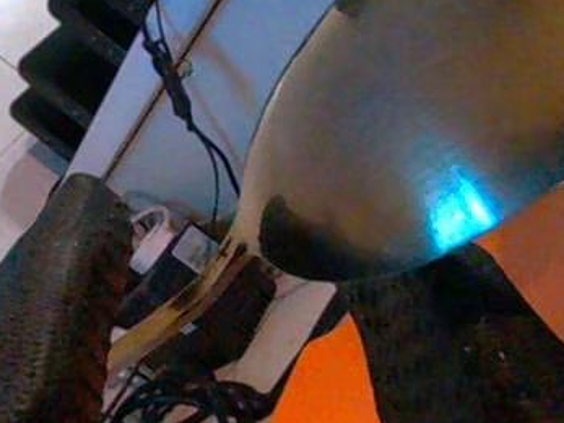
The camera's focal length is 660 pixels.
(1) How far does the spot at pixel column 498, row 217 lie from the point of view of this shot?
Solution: Around 8.2 cm.
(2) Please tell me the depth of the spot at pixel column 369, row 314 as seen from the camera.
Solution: Around 9.1 cm.
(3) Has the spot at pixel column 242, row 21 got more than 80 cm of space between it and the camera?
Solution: No.
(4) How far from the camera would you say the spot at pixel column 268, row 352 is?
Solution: Around 53.2 cm.
